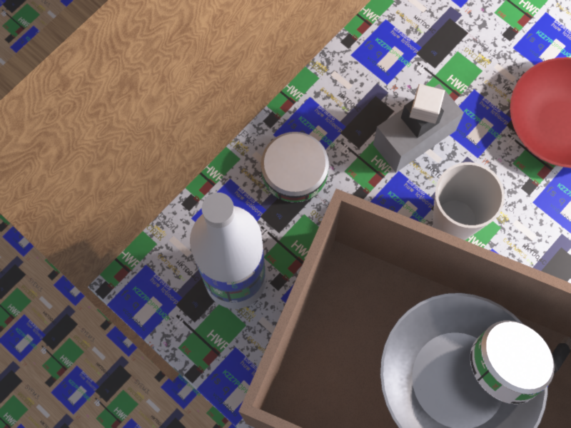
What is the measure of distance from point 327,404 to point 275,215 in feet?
0.800

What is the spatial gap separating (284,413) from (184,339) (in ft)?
0.496

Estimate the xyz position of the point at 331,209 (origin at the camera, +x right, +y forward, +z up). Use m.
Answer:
(0.050, 1.026, 0.005)

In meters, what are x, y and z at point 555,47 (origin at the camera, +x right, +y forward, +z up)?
(0.361, 1.266, 0.223)

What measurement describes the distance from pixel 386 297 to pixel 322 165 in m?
0.182

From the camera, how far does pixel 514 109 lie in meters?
1.212

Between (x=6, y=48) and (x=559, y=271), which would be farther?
(x=6, y=48)

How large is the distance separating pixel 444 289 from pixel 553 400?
183mm

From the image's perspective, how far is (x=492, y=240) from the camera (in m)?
1.191

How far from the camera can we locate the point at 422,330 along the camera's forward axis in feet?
3.446

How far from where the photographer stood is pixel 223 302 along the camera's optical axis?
1136mm

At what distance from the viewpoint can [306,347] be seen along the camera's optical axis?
45.29 inches

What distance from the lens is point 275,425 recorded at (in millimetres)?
960

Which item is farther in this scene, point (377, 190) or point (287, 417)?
point (377, 190)

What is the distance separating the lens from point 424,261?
111.1cm

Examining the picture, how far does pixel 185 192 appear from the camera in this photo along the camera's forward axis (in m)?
1.211

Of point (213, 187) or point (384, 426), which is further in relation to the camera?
point (213, 187)
